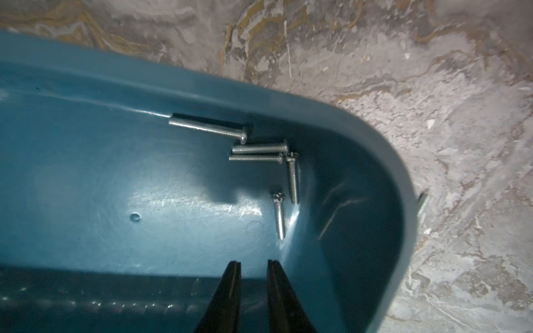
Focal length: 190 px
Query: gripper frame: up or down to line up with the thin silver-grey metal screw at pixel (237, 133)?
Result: up
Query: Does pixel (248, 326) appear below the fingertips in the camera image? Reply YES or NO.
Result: YES
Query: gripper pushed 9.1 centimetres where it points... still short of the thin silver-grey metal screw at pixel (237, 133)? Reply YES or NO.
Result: NO
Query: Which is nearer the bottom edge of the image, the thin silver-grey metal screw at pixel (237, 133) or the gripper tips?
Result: the gripper tips
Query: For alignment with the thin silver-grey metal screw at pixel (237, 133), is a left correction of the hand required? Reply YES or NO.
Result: YES
